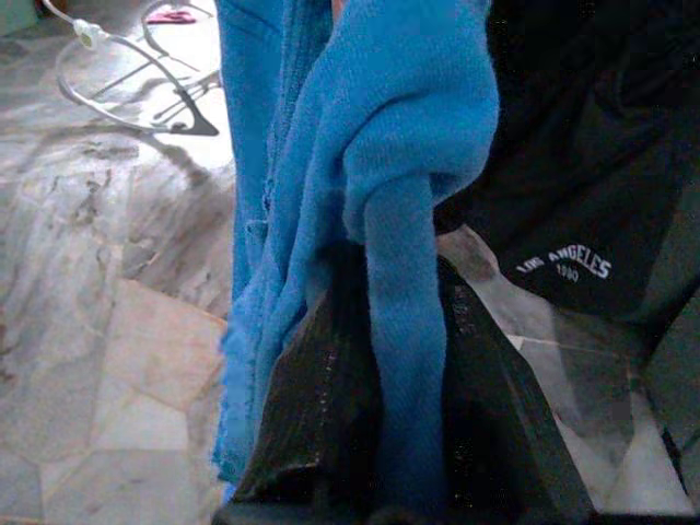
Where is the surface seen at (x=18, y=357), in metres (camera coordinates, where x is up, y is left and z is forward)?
(-0.186, 0.630, 0.839)

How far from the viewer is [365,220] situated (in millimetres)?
67

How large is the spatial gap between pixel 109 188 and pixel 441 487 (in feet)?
4.333

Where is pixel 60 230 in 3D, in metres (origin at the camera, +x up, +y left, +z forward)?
(0.069, 0.701, 1.067)

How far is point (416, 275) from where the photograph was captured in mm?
62

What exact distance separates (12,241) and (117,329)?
403 mm

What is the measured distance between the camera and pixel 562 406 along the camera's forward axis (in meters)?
0.834

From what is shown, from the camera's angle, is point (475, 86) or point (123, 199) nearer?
point (475, 86)

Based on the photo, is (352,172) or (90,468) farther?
(90,468)

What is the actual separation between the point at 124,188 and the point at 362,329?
129.2 centimetres

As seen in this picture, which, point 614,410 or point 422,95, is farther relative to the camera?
point 614,410

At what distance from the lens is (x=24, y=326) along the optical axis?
88.4cm

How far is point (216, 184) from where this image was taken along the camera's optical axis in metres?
1.213

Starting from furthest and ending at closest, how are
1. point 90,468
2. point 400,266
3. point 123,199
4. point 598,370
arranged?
point 123,199 → point 598,370 → point 90,468 → point 400,266

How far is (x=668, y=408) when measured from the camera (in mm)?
794

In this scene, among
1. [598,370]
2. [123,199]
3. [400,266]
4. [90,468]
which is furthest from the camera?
[123,199]

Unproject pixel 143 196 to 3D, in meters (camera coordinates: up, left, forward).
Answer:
(0.165, 0.547, 1.169)

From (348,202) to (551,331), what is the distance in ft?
3.207

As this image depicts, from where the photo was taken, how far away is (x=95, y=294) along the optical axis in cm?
94.2

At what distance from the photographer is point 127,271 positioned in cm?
98.8

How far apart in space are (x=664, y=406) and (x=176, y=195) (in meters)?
1.179

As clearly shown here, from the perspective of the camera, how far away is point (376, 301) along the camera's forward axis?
6.3cm

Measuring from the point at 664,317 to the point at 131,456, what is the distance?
0.967 metres
